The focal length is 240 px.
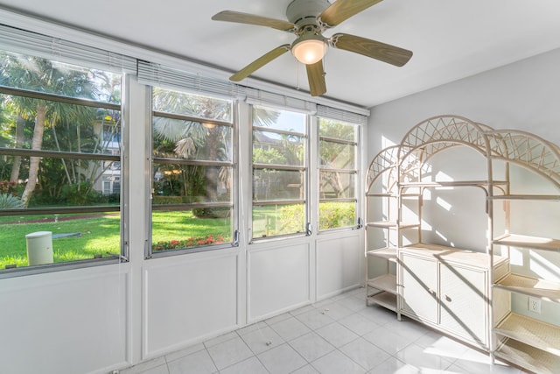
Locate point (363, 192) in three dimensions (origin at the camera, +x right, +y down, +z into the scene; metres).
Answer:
(1.21, 0.08, 3.54)

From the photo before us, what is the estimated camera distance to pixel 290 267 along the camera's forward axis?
9.28ft

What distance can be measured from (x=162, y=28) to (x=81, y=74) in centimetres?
74

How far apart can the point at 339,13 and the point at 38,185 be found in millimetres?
2229

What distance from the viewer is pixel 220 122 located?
2430mm

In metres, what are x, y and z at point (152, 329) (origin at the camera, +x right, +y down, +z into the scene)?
(-1.06, 1.19, 2.04)

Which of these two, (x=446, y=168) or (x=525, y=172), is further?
(x=446, y=168)

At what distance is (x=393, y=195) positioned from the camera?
268 cm

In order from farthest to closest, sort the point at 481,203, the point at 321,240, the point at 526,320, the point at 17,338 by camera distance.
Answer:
the point at 321,240
the point at 481,203
the point at 526,320
the point at 17,338

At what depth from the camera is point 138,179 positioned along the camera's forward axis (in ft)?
6.57

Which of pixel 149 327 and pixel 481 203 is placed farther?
pixel 481 203

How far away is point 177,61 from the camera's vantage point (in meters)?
2.09

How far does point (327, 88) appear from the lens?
9.22ft

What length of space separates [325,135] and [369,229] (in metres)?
1.50

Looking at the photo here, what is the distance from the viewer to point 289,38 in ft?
6.09

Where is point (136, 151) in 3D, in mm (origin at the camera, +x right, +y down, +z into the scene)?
(-1176, -293, 1998)

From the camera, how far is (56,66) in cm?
179

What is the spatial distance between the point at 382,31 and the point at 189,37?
1433 mm

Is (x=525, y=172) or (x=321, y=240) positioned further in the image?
(x=321, y=240)

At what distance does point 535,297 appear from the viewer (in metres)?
1.75

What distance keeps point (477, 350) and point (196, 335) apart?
2.45 meters

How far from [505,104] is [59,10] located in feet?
11.8

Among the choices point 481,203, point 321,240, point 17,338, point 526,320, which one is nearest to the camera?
point 17,338
